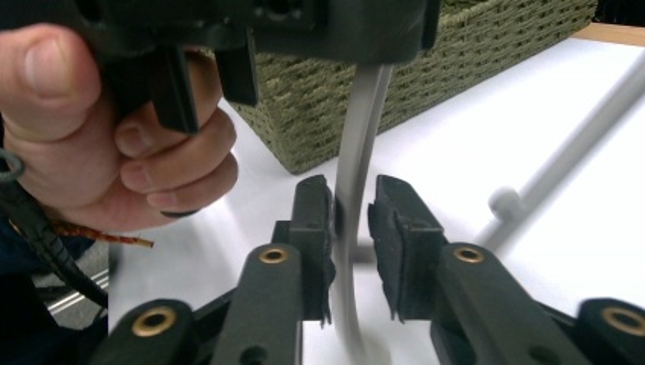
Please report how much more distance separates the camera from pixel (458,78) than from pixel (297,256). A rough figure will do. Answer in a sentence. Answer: Pixel (458,78) sits 237 mm further back.
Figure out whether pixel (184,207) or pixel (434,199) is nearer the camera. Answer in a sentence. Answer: Pixel (184,207) is closest.
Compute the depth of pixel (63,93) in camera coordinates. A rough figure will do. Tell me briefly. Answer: Close to 86 mm.
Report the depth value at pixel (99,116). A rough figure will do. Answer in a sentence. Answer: It's roughly 115 mm from the lens.
